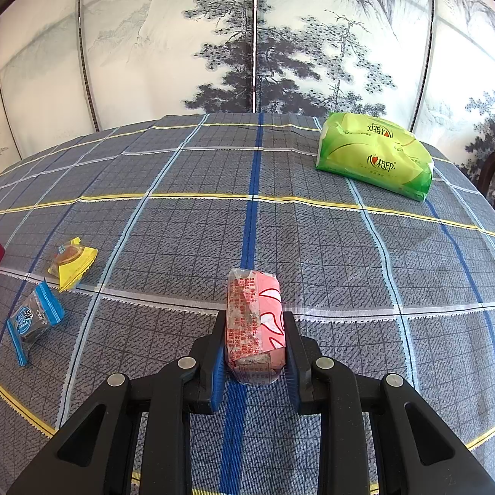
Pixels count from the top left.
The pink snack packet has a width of 25mm.
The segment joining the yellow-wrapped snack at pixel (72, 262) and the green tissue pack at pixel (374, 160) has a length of 281mm.
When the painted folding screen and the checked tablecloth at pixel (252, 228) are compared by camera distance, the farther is the painted folding screen.
